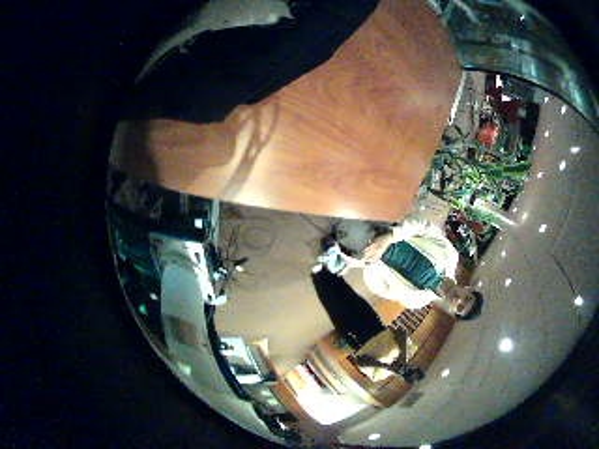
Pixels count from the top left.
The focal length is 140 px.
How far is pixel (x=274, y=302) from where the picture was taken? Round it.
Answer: 1.22 metres.
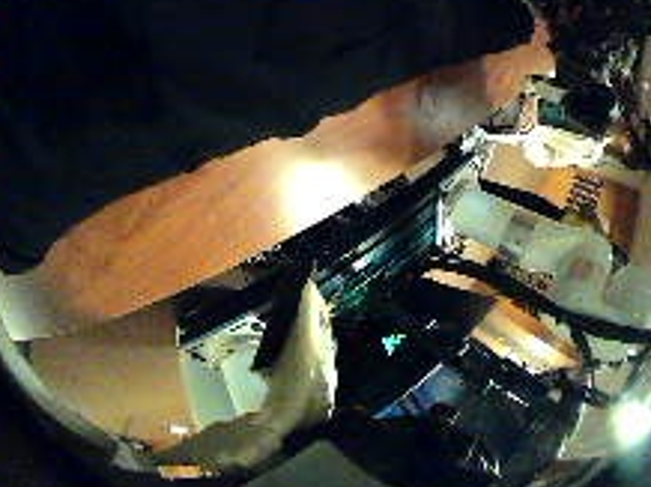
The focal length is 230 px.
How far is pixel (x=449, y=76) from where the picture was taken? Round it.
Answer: 0.17 metres.
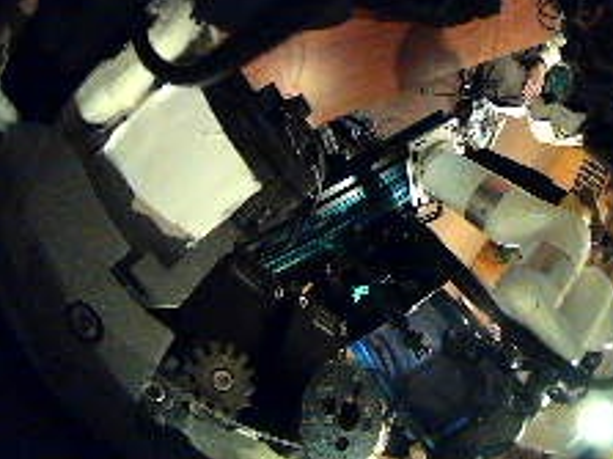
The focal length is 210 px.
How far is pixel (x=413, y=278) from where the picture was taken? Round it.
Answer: 0.39 metres.
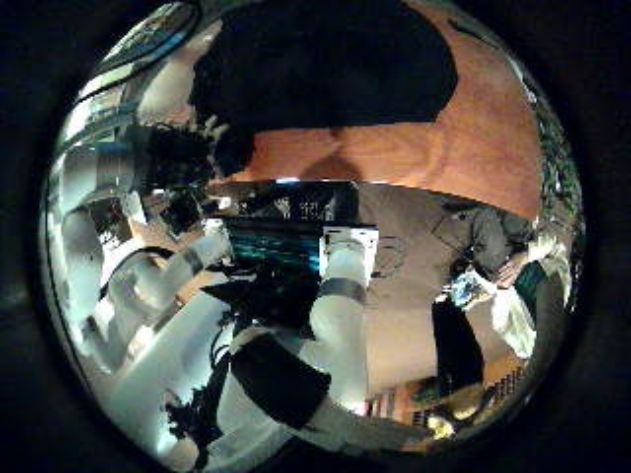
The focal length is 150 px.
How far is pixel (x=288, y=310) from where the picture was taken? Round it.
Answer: 0.39 metres.
